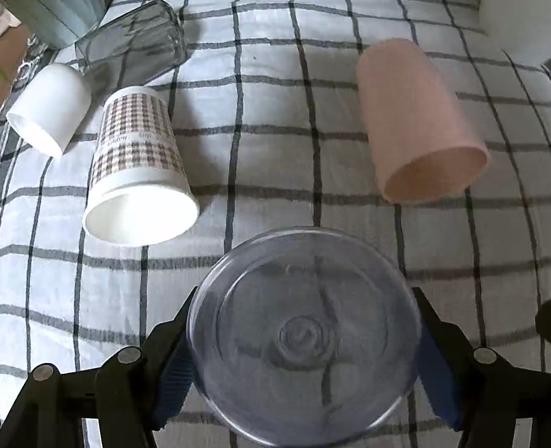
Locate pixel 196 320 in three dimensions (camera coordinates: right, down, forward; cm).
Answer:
(-2.4, 2.9, 9.4)

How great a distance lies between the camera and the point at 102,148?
6.81 inches

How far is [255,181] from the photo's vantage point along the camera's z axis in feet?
0.740

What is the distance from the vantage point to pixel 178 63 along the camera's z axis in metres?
0.264

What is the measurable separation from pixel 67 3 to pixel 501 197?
0.478 meters

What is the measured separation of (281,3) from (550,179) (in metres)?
0.321

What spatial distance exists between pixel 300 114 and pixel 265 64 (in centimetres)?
6.4

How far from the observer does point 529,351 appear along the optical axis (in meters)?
0.173

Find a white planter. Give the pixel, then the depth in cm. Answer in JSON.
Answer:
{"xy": [541, 5], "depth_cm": 17.5}

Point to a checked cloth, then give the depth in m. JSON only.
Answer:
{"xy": [288, 146], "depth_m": 0.232}

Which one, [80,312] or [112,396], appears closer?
[112,396]

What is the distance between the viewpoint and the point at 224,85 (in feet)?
0.831

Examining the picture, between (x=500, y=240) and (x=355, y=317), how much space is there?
18.4cm

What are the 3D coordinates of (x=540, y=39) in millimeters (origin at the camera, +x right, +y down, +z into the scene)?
(280, -197, 214)

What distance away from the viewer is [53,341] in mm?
198

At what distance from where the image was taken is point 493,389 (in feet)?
0.180

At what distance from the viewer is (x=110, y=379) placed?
0.219 ft

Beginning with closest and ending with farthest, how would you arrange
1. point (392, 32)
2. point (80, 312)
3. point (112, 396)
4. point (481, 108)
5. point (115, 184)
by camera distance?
point (112, 396)
point (115, 184)
point (80, 312)
point (481, 108)
point (392, 32)

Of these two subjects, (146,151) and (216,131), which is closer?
(146,151)
